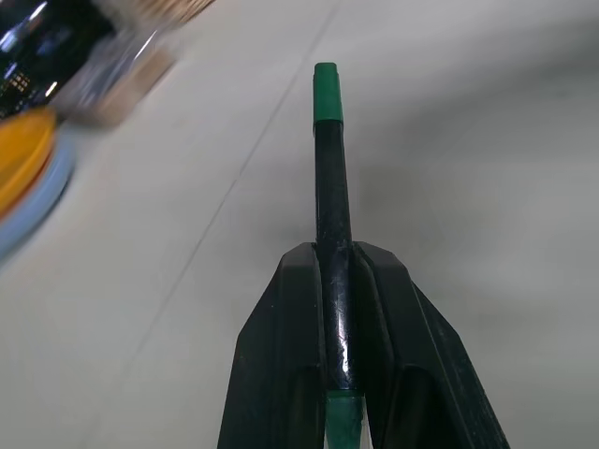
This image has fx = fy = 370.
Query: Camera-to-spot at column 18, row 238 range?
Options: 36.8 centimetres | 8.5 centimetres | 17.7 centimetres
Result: 36.8 centimetres
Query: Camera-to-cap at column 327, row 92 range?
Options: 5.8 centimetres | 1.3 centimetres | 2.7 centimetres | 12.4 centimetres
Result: 12.4 centimetres
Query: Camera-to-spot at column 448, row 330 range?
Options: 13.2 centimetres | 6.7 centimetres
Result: 6.7 centimetres
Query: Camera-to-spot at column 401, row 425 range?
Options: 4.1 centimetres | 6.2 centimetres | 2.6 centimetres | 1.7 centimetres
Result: 6.2 centimetres
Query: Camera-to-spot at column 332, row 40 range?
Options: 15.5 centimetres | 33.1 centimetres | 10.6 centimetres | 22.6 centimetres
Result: 33.1 centimetres
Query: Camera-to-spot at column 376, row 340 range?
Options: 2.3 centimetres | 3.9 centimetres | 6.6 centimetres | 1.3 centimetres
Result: 6.6 centimetres
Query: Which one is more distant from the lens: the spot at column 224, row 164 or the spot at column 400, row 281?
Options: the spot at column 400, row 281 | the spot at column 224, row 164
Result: the spot at column 224, row 164
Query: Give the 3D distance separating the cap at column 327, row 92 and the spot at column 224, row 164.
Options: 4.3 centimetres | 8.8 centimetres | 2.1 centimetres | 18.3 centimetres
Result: 18.3 centimetres
